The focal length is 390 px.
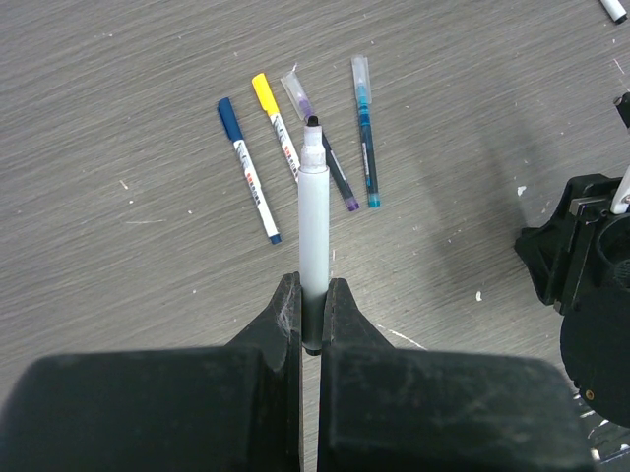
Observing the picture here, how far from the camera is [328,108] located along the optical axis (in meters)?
0.36

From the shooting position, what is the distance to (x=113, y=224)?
0.35 m

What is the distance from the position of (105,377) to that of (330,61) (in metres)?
0.37

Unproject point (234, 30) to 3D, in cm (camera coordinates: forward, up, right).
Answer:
(36.3, 19.6, -7.6)

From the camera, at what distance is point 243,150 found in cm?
34.9

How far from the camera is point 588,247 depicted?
0.23 meters

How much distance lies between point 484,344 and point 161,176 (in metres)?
0.33

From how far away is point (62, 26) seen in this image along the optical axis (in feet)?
1.19

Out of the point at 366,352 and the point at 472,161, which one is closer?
the point at 366,352

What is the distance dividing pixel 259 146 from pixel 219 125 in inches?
1.68

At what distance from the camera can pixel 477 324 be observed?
0.35m

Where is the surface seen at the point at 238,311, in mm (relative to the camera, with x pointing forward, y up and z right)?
(350, -67, -70)

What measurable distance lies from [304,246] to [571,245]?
221mm

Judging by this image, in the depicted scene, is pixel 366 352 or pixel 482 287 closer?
pixel 366 352

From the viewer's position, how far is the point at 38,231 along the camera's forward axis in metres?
0.35

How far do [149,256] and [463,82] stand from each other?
33.5 centimetres

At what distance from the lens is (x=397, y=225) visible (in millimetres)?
354

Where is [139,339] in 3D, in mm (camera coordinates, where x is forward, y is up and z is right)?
(349, -93, -160)

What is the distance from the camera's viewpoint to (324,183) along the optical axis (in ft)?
0.35
